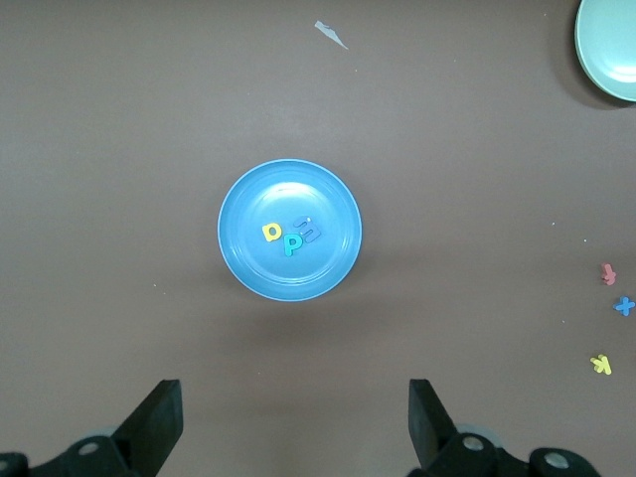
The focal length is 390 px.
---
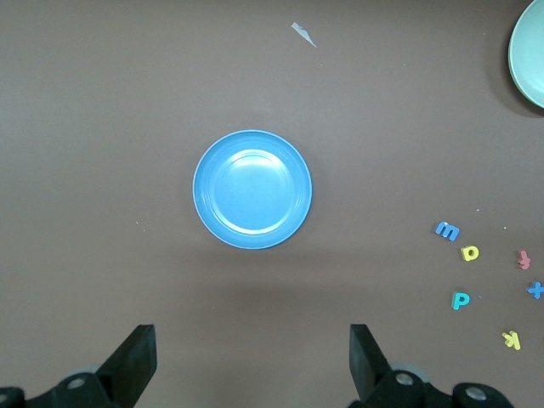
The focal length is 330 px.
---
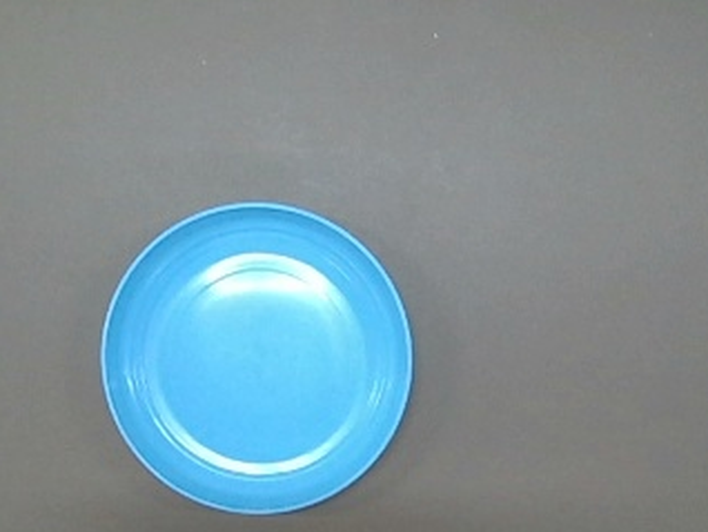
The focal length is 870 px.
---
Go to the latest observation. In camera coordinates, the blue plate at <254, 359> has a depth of 22.1 in.
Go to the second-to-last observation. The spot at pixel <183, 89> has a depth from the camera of 22.0 in.
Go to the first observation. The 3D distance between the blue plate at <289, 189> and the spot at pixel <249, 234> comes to 3.3 in.
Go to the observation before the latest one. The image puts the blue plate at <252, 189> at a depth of 22.2 in.
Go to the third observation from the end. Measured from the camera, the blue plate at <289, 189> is 21.3 in away.
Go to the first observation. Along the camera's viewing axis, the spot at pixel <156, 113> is 20.7 in out.
